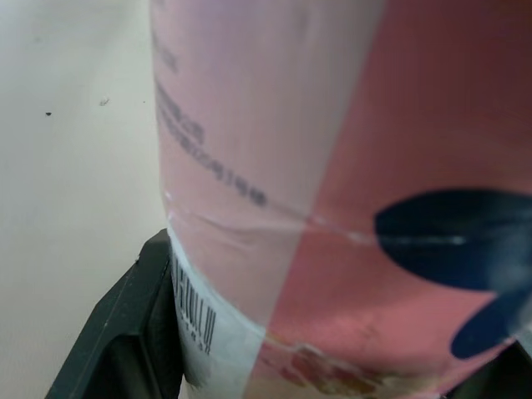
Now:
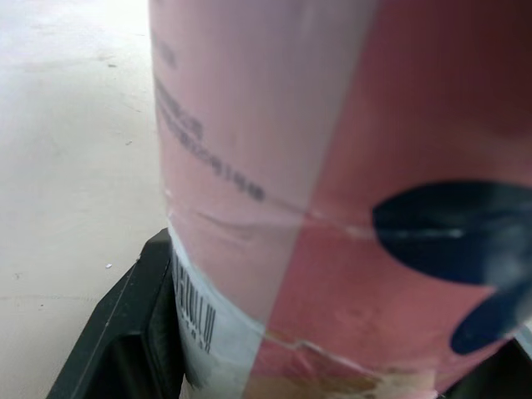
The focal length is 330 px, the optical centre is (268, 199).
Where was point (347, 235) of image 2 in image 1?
moved
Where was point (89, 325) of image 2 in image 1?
on the gripper
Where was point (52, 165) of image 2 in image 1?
out of view
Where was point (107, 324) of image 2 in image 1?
on the gripper
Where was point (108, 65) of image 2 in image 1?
out of view
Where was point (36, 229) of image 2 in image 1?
out of view
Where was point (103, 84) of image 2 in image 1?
out of view
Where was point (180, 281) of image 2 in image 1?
on the gripper
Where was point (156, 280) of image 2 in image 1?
on the gripper
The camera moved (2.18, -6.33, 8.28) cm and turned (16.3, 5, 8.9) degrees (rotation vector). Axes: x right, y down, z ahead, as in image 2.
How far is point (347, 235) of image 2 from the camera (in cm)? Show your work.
Match in image 1: it moved, so can't triangulate
Estimated depth ≈ 4.8 cm
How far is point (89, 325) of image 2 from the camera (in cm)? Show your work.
Match in image 1: it moves with the camera, so can't triangulate
Estimated depth ≈ 5.8 cm
